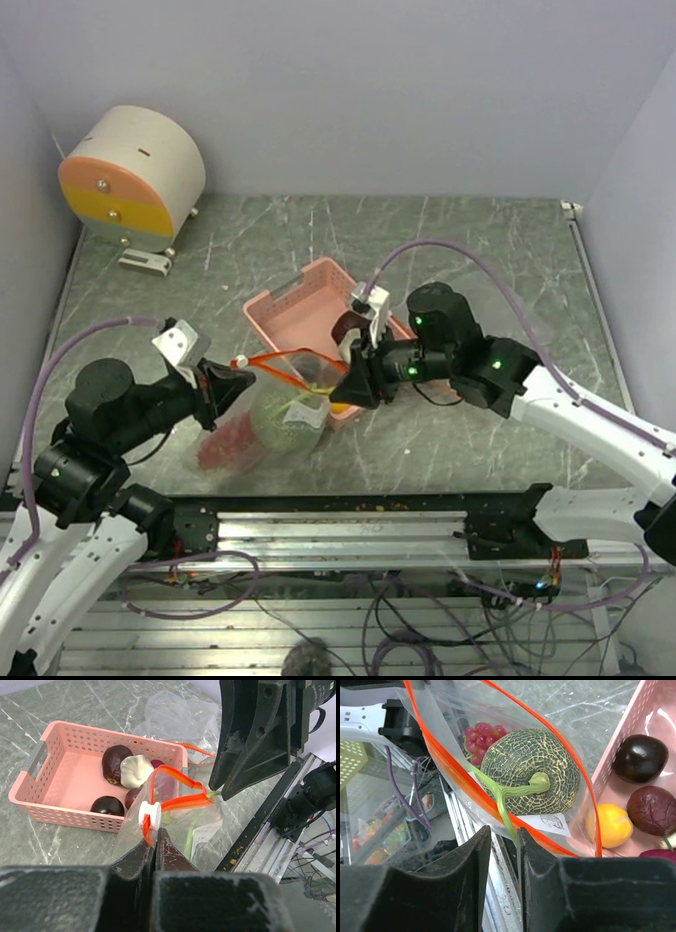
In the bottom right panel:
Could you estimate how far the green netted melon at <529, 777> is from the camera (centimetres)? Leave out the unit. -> 19.3
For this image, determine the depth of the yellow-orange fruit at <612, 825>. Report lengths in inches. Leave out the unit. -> 10.1
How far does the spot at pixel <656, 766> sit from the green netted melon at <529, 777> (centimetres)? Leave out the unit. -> 17.8
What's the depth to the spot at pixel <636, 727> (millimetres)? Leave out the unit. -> 310
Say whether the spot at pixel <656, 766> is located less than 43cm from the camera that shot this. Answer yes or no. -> Yes.
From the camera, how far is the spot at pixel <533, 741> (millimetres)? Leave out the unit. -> 201
